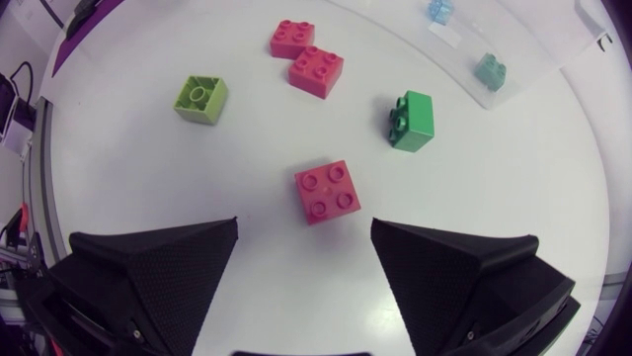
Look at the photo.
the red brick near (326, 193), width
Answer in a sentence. The red brick near (326, 193) has a width of 3.2 cm.
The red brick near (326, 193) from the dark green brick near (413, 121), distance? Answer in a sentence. Taking depth into account, the red brick near (326, 193) and the dark green brick near (413, 121) are 7.1 cm apart.
